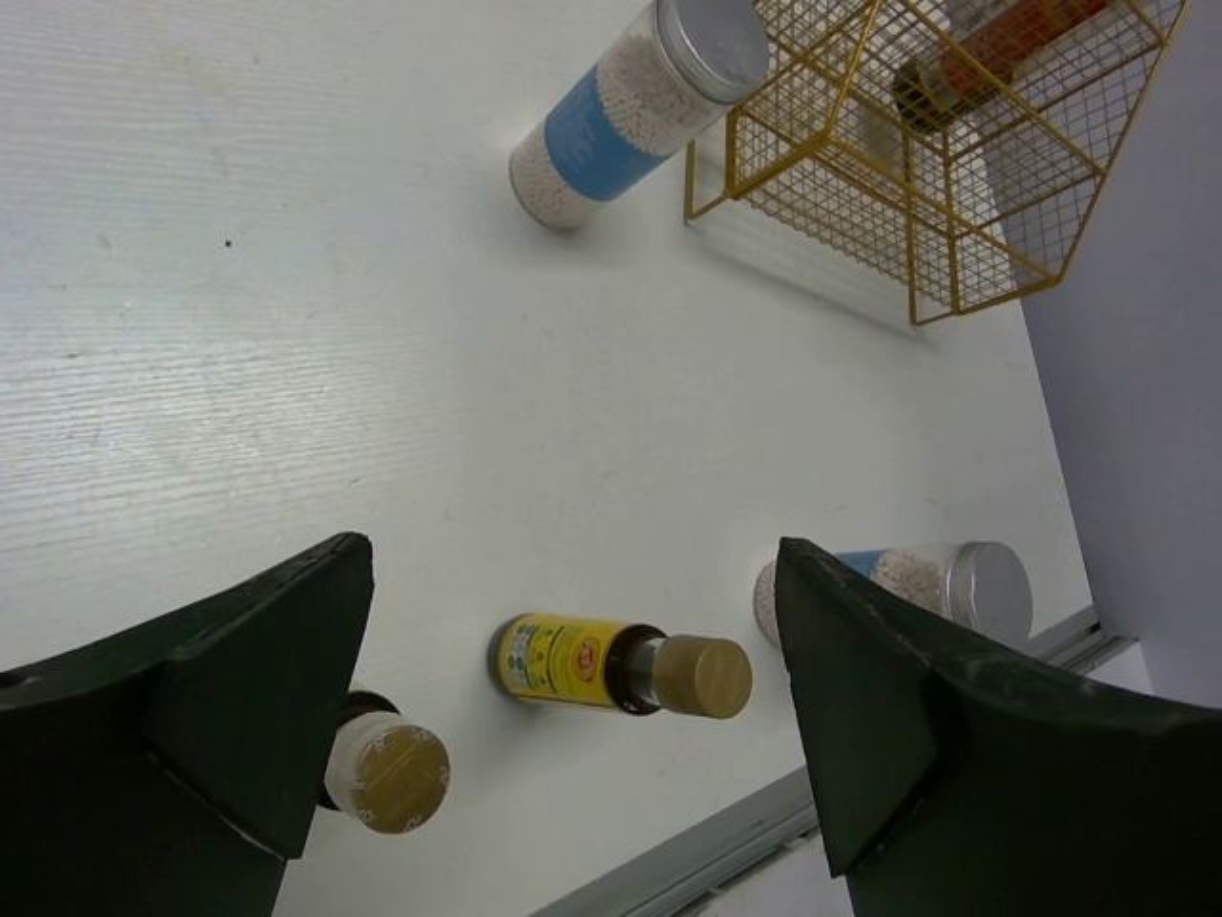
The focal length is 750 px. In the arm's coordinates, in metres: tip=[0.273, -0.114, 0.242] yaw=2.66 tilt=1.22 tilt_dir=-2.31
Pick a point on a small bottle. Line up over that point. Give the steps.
Small bottle: pixel (634, 669)
Spot straight below the gripper: (296, 608)
Gap right in the picture: about 0.101 m
Gap up in the picture: about -0.024 m
Picture right, in the arm's axes = (cos(yaw), sin(yaw)) = (cos(2.66), sin(2.66)) = (-0.886, 0.463)
Picture up, in the arm's axes = (-sin(yaw), cos(yaw)) = (-0.463, -0.886)
Move = gap right * picture right + gap up * picture up = 0.101 * (-0.886, 0.463) + (-0.024) * (-0.463, -0.886) = (-0.078, 0.068) m
Target = tip + move = (0.273, -0.114) + (-0.078, 0.068) = (0.195, -0.046) m
Distance to move = sqrt((-0.078)^2 + 0.068^2) = 0.103 m
Lined up before moving (within 0.02 m)? 0.103 >= 0.02, so no
